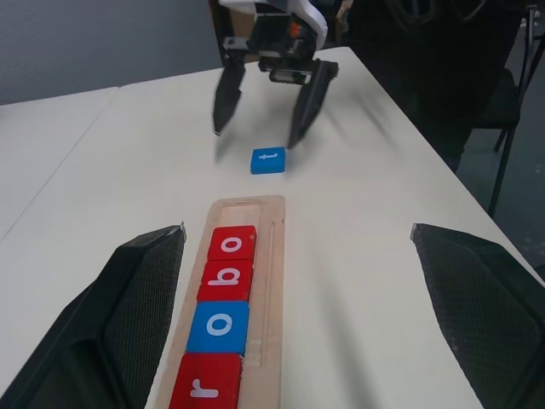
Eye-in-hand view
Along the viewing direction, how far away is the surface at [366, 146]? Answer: about 346 mm
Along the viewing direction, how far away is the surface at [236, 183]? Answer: about 329 mm
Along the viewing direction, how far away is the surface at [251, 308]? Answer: about 212 mm
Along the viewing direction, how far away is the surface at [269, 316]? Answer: about 208 mm
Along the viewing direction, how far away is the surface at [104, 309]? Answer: about 61 mm
